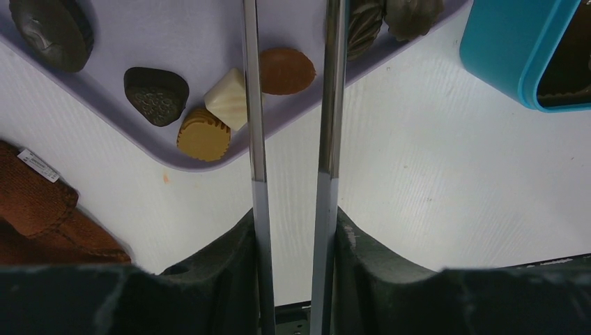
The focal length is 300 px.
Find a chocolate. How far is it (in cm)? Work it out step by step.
Pixel: (157, 88)
Edge pixels: (147, 120), (160, 69)
Size in pixels = sqrt((160 - 147)^2 + (120 - 69)^2) = 53 px
True size ≈ 2.8 cm
Depth = focal length * true size / size in pixels = 300 * 2.8 / 53 = 15.8 cm
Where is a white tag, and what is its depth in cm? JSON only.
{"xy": [27, 156], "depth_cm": 18.0}
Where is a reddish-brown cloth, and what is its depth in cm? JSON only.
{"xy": [35, 242], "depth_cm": 21.3}
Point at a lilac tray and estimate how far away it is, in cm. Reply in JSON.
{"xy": [177, 36], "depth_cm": 15.5}
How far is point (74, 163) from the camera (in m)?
0.192
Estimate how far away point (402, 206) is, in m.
0.273
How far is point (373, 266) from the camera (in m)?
0.072
